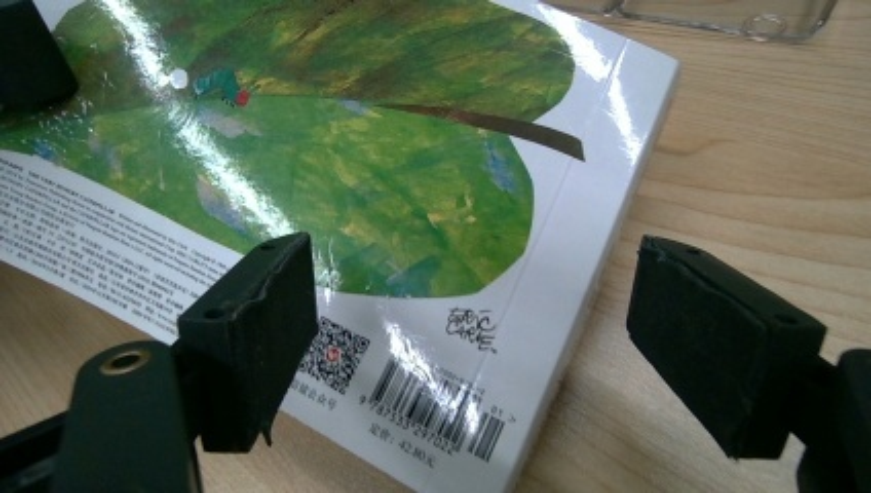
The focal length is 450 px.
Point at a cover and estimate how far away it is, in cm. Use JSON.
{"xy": [428, 130], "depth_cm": 11.9}
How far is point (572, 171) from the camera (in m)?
0.113
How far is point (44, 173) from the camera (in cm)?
12.3
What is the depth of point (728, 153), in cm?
15.6
